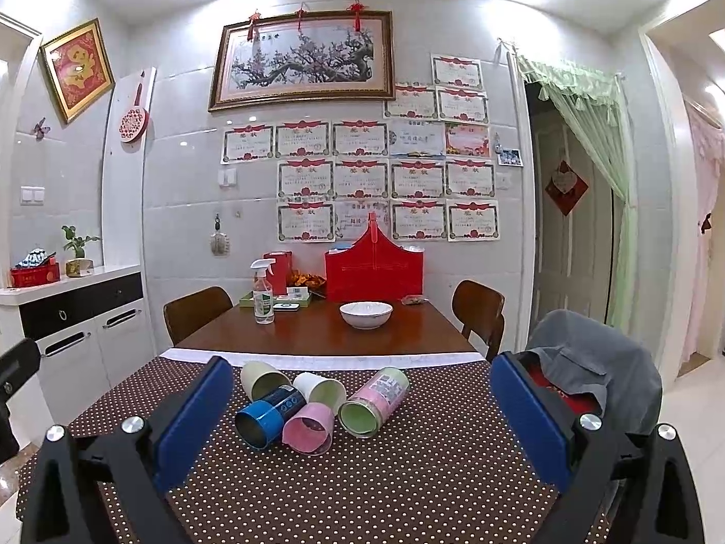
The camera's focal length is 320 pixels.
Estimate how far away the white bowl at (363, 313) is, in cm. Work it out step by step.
True size ≈ 14.7 cm
Edge pixels: (342, 315), (389, 315)
Apparent size = 389 − 342 = 47 px
Distance from the camera = focal length × true size / apparent size = 320 × 14.7 / 47 = 100.1 cm
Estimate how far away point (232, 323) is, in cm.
103.5
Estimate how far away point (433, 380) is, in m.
0.631
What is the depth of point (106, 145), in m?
1.422
